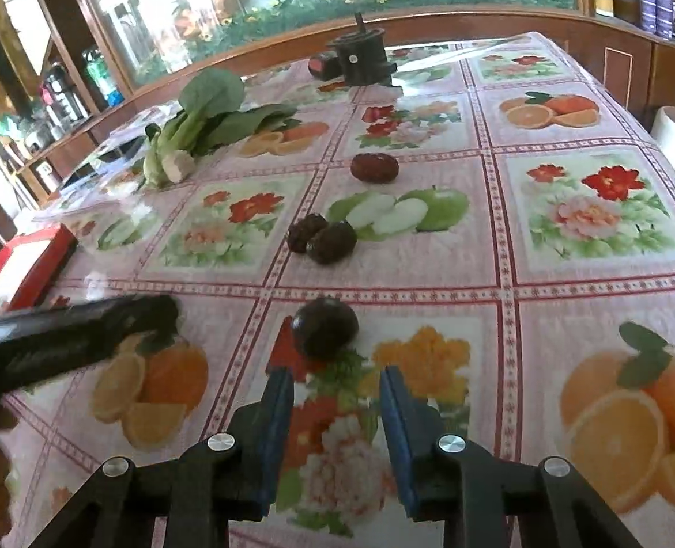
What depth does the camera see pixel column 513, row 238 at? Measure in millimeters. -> approx. 164mm
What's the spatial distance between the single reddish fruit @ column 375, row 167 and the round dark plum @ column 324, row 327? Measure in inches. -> approx. 4.8in
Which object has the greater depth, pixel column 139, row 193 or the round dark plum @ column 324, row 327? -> pixel column 139, row 193
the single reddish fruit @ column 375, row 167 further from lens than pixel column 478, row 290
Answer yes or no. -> yes
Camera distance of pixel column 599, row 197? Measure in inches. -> approx. 6.2in
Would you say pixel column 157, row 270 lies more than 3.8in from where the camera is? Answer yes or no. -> yes
